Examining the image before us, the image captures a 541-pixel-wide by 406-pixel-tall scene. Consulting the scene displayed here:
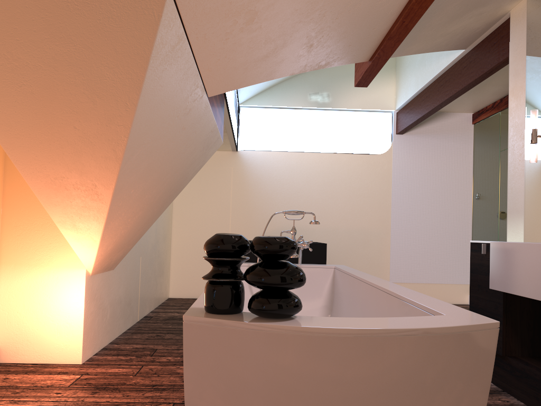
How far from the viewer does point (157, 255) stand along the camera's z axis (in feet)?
17.0

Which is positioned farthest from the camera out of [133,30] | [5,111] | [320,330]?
[5,111]

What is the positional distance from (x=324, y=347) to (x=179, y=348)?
2.60 m

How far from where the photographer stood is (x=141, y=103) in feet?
5.76

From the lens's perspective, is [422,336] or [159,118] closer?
[422,336]

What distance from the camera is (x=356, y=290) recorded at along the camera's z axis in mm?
2397

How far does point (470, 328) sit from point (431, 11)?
7.38 feet

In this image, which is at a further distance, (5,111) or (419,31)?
(419,31)

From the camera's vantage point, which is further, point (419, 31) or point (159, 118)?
point (419, 31)

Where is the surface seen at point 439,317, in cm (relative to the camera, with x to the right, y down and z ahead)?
(44, 25, 122)

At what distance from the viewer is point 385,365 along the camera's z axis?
1.08 m

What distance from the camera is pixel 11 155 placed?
78.3 inches

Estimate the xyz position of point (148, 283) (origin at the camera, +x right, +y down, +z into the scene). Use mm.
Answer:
(-1243, 623, 4758)

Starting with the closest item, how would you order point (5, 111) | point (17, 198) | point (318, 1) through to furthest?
point (5, 111), point (318, 1), point (17, 198)

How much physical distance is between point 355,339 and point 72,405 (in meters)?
1.82

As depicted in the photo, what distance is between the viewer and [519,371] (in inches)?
99.6

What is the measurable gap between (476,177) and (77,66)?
5.55 meters

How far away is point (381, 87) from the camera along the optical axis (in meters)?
6.19

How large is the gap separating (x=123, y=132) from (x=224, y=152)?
13.9 feet

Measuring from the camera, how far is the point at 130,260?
13.2 feet

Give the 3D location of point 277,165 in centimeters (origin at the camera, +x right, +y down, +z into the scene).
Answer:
(9, -73, 607)

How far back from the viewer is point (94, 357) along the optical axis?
124 inches

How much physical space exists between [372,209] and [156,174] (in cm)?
398
